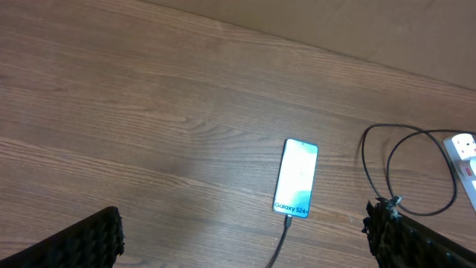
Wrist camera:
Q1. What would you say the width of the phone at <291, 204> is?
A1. 0.073 m

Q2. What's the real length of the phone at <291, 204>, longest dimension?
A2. 0.156 m

